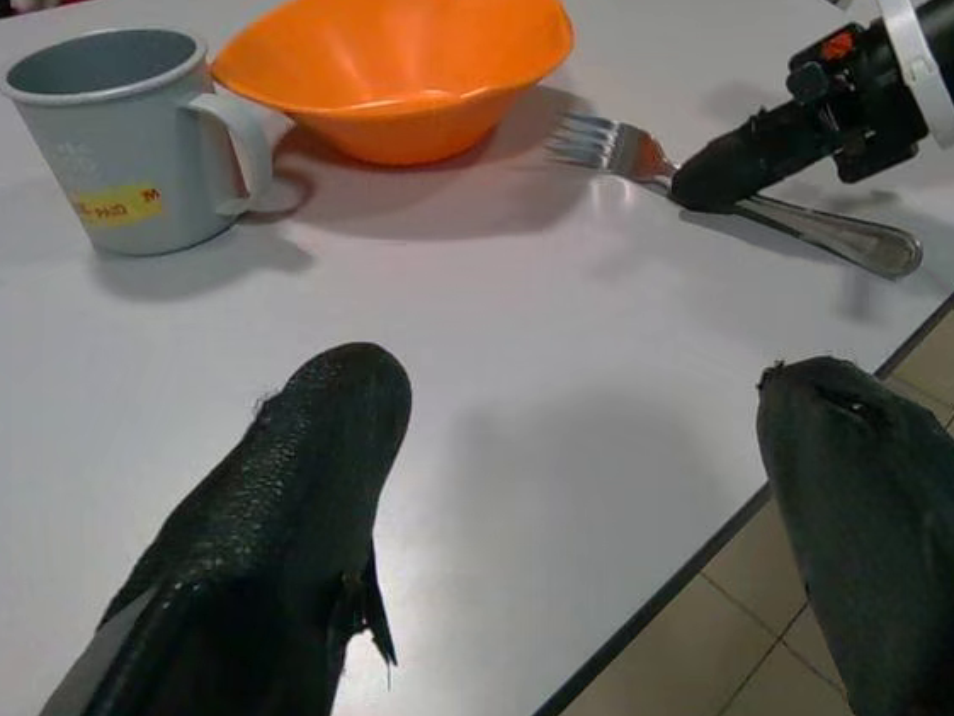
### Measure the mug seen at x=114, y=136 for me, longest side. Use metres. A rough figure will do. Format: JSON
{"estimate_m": 0.10}

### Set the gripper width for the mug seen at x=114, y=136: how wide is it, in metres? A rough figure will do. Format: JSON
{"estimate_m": 0.07}

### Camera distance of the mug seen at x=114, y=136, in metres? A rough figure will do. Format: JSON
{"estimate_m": 0.26}

